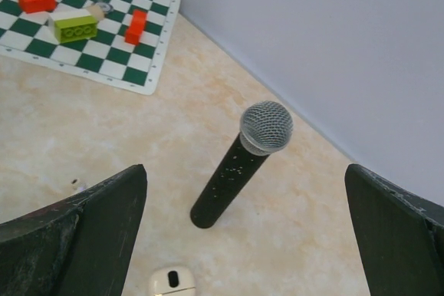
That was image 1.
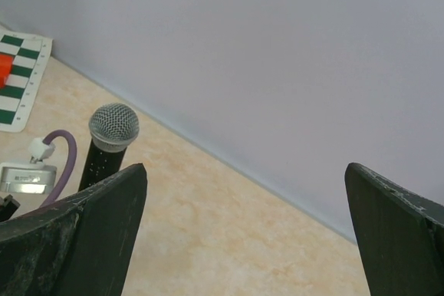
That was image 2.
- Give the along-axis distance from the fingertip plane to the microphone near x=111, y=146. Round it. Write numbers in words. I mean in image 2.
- Thirteen centimetres
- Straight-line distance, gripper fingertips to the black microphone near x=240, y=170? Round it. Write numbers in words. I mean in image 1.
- Twenty centimetres
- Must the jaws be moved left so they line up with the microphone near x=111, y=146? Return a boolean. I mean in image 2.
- True
